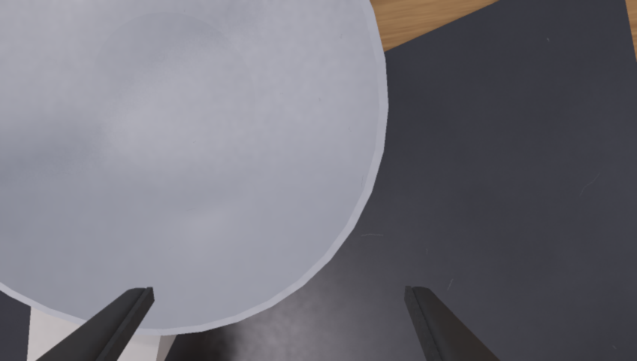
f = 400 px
What distance separates the bowl @ (182, 151) from the camera in mm?
187
Would the spot at (153, 350) be farther from the viewpoint than the spot at (632, 195)? Yes or no?
No.
Which has more distance from the camera: the spot at (70, 49) or the spot at (581, 313)?
spot at (581, 313)
Ranking the spot at (509, 280) and the spot at (161, 330) by distance from the camera, which comes out farther?
spot at (509, 280)
How much distance separates the camera from the spot at (188, 74) in mm?
177
how far is it the bowl @ (182, 151) to the spot at (161, 330)
In mm, please.
78
